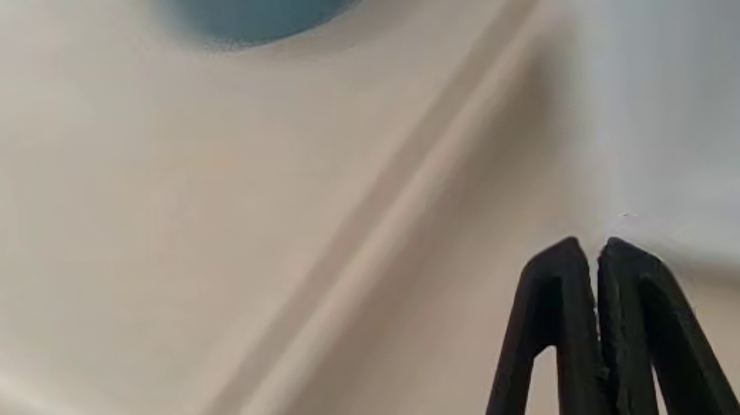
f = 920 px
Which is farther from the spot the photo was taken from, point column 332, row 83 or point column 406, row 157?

Point column 332, row 83 is the farther one.

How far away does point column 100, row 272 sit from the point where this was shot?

405 millimeters.

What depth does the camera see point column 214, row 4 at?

I'd estimate 453 millimeters.

